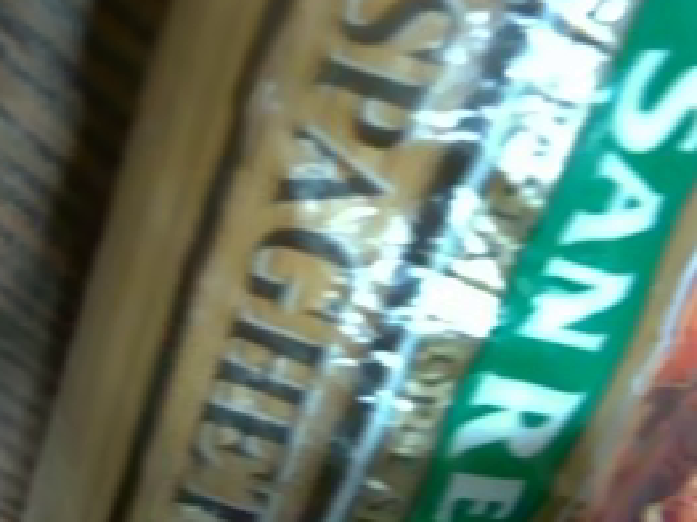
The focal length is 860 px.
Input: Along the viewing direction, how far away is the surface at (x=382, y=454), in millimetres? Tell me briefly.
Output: The surface at (x=382, y=454) lies at roughly 75 millimetres from the camera.
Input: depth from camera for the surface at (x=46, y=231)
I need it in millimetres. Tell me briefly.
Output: Relative to the camera, the surface at (x=46, y=231) sits at a depth of 83 millimetres.
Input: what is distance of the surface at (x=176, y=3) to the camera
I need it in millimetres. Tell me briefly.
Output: Relative to the camera, the surface at (x=176, y=3) sits at a depth of 78 millimetres.
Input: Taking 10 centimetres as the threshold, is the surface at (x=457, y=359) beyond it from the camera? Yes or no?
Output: No
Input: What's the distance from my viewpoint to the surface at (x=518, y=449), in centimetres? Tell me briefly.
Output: The surface at (x=518, y=449) sits 8.0 centimetres from the camera.
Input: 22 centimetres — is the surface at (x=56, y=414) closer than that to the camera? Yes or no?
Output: Yes
